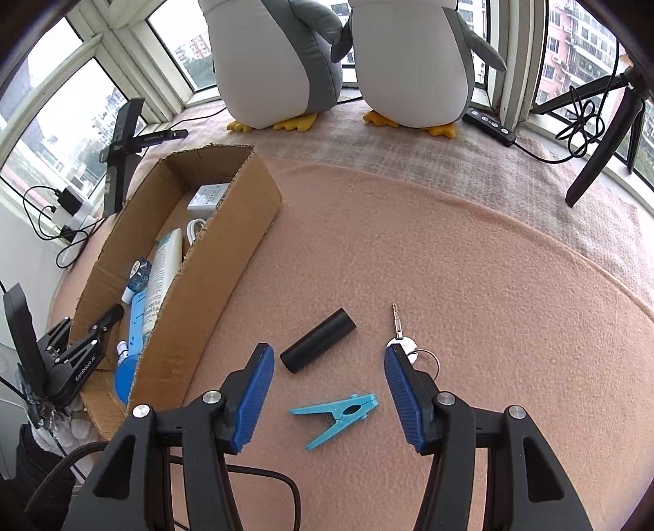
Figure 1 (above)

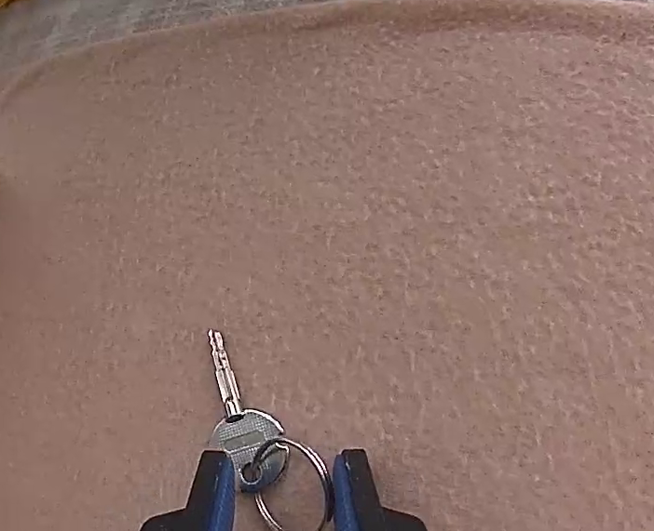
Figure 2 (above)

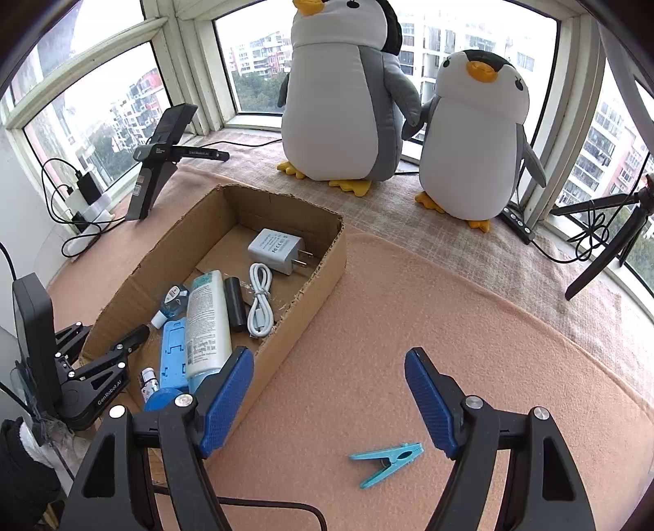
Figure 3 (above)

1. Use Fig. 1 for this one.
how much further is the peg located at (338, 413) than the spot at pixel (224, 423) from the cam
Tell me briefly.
Roughly 72 millimeters farther from the camera.
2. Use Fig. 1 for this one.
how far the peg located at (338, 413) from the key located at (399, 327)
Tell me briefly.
Close to 66 millimeters.
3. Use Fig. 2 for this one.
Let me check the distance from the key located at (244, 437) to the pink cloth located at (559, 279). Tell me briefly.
About 83 millimeters apart.
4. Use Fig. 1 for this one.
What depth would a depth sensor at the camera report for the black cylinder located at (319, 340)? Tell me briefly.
Maybe 156 millimeters.
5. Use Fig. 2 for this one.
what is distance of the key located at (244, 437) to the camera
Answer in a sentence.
The camera is 134 millimeters from the key located at (244, 437).
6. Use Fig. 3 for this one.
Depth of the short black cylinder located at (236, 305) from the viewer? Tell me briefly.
218 millimeters or so.
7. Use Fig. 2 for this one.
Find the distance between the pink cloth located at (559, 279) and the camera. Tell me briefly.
Roughly 121 millimeters from the viewpoint.
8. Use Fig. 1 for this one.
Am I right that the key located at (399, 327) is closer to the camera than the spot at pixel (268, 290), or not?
yes
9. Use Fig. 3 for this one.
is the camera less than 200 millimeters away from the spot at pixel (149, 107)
no
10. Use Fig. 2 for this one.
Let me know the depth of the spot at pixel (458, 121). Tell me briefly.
142 millimeters, roughly.
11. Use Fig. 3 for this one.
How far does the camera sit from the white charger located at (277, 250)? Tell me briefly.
Approximately 234 millimeters.
